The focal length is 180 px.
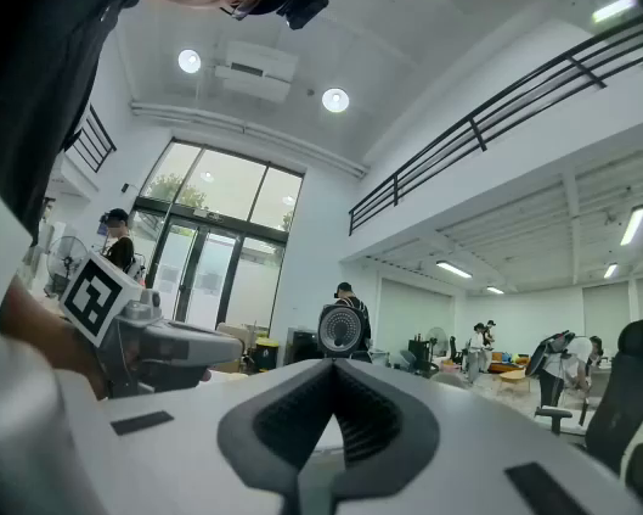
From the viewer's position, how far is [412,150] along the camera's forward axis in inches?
110.49

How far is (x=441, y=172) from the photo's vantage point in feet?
6.637

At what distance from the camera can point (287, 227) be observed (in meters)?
4.067

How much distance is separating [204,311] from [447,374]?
379.3 cm

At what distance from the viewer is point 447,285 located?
202.20 inches

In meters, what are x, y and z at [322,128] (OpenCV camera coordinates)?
(-0.015, -3.051, 3.918)

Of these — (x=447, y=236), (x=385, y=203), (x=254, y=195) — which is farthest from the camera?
(x=254, y=195)

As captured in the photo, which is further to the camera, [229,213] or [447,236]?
[229,213]

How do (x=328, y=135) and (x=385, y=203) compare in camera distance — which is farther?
(x=328, y=135)

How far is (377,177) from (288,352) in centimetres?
388.5

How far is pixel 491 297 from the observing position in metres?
4.435

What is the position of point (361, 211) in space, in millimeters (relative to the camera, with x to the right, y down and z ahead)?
(869, -1024, 3932)

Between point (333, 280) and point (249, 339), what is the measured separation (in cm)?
202.1

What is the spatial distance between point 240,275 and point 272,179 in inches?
92.65

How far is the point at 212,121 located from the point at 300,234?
3319mm

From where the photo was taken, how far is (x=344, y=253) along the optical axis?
386.0cm

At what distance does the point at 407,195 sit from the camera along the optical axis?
262.0 centimetres

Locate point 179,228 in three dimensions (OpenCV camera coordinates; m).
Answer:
(-2.871, -0.623, 3.258)

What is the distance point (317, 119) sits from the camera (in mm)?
3747

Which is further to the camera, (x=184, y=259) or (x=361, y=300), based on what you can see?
(x=361, y=300)

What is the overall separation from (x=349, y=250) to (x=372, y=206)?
99.5 cm

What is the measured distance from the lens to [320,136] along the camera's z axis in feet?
13.351

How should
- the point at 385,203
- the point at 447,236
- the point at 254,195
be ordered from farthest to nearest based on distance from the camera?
the point at 254,195, the point at 385,203, the point at 447,236
